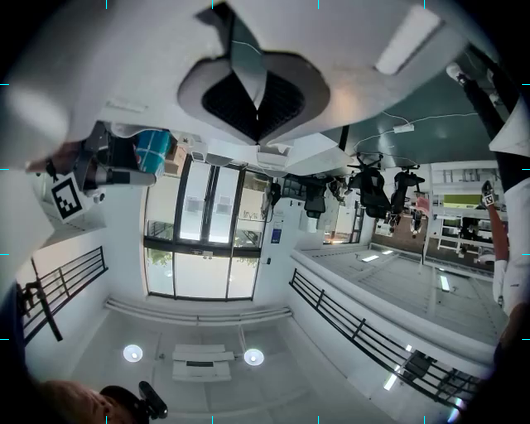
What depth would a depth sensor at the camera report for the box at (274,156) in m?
0.7 m.
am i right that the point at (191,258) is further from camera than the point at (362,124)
Yes.
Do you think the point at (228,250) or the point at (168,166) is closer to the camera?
The point at (168,166).
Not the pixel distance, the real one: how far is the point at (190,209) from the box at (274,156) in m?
3.0 m.
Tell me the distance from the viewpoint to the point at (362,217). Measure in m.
4.7 m.
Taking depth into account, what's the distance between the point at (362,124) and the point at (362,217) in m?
5.2 m.
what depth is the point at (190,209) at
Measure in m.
3.0 m.
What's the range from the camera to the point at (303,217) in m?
3.8 m.
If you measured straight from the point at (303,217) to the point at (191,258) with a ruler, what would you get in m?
3.5 m.
